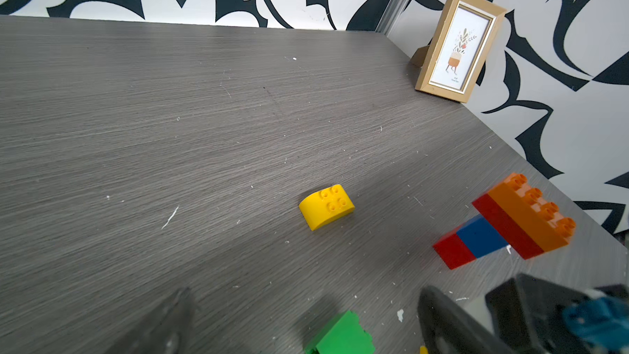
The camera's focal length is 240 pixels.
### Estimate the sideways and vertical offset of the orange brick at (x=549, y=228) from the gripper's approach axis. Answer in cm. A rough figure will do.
21 centimetres to the right, then 5 centimetres down.

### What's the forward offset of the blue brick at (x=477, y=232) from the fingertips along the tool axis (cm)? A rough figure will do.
13 centimetres.

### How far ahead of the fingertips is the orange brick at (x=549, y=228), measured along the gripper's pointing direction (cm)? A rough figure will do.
10 centimetres.

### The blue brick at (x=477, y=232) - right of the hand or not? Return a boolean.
True

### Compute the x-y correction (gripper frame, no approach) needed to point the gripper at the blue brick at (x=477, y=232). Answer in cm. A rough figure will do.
19 centimetres to the right, then 8 centimetres down.

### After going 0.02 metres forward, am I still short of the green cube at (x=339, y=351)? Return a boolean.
True

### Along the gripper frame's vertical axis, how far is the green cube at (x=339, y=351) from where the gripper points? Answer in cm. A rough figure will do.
10 centimetres down.

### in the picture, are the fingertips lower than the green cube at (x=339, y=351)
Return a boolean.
False.

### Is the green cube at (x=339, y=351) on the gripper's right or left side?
Right.

